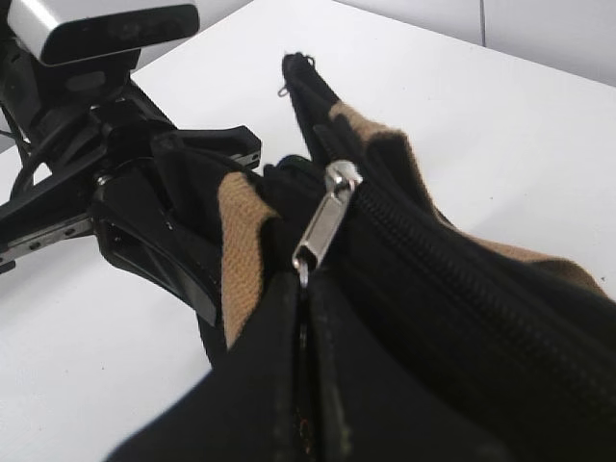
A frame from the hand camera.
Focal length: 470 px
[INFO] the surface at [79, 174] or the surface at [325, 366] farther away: the surface at [79, 174]
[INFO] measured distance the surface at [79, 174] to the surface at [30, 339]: 25.9 centimeters
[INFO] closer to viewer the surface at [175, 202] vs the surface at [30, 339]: the surface at [175, 202]
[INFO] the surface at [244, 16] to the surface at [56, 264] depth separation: 24.4 centimeters
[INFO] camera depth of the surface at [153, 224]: 19.4 centimeters
